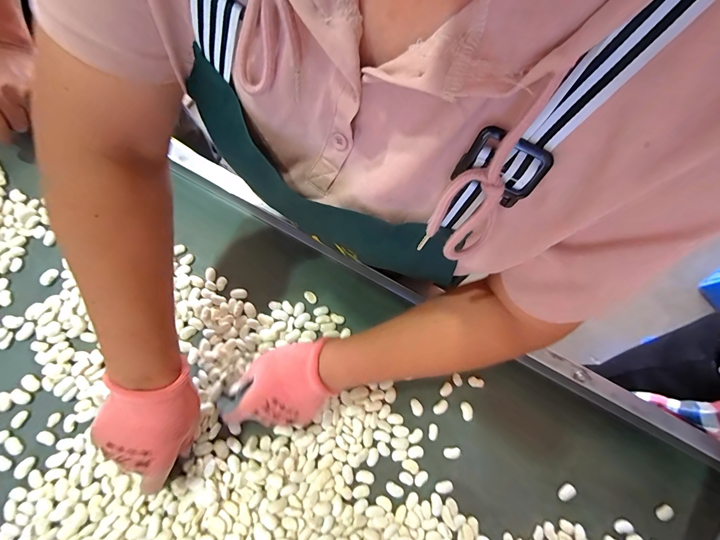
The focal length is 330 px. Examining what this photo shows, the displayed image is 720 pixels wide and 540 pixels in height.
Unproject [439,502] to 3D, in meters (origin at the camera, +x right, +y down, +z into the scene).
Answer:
(0.097, 0.284, 0.401)

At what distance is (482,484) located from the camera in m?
0.415

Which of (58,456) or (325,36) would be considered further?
(58,456)

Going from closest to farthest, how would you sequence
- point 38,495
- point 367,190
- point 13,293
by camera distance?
1. point 367,190
2. point 38,495
3. point 13,293

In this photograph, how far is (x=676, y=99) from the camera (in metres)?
0.131

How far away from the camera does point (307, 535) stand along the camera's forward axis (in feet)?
1.199

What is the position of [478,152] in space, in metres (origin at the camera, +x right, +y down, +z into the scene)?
(0.064, -0.064, 0.177)

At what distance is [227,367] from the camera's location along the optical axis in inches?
15.85

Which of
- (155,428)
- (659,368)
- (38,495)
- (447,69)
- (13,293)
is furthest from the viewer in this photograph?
(659,368)

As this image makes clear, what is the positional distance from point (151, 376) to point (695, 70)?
398 mm

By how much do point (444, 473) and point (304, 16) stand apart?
1.560 ft

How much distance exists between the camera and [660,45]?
5.04 inches

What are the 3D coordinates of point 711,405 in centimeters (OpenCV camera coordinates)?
(46.8, 18.0, 43.8)

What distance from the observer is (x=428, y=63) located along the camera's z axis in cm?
15.2

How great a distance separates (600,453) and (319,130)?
0.522 metres

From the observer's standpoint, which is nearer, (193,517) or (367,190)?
(367,190)

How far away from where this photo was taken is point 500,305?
0.304 m

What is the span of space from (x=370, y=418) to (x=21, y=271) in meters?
0.487

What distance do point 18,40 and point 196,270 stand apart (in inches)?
15.15

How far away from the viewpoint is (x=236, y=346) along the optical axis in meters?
0.422

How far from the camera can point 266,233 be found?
477mm

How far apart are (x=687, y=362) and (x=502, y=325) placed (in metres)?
0.414

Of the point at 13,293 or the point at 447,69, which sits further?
the point at 13,293
